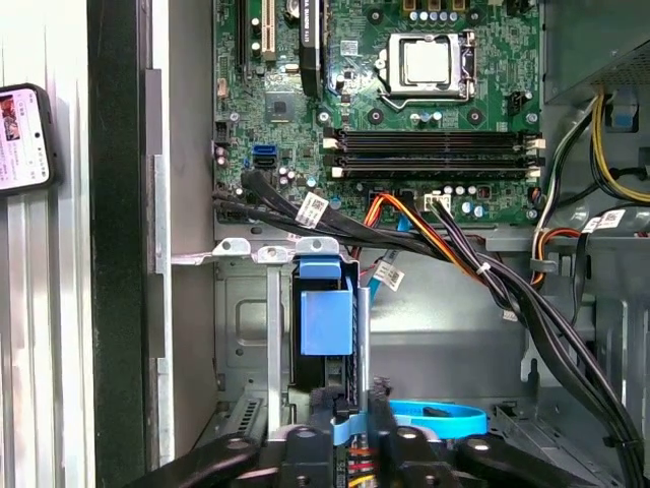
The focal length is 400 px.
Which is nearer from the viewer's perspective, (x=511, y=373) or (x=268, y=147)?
(x=268, y=147)

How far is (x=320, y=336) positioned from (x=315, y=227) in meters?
0.088

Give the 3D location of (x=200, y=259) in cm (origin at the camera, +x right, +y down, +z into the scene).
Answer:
(-5.0, 0.5, 16.3)

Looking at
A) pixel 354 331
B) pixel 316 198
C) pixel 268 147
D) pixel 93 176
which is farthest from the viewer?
pixel 268 147

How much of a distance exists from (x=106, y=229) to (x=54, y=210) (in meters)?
0.223

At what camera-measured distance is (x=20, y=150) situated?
11.85 inches

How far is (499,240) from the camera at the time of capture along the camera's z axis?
31.0 cm

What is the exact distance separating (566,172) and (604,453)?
0.197m

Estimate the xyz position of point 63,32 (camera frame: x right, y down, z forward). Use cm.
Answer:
(-20.6, -17.0, 31.2)

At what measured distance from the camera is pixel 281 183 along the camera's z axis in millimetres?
296

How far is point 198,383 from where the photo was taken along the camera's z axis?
258 millimetres

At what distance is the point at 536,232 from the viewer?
0.290 meters

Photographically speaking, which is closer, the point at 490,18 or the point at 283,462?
the point at 283,462

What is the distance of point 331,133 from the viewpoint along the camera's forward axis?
287mm

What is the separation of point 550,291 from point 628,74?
0.149 meters

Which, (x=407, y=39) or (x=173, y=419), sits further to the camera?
(x=407, y=39)

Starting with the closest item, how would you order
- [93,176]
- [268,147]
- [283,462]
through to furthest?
[283,462] < [93,176] < [268,147]

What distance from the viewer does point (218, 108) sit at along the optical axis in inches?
11.70

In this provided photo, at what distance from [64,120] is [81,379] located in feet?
0.679

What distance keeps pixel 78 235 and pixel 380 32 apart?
11.11 inches

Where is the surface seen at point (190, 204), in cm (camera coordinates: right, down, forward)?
(-8.2, -2.7, 24.4)

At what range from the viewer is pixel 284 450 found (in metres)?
0.104

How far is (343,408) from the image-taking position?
161 mm
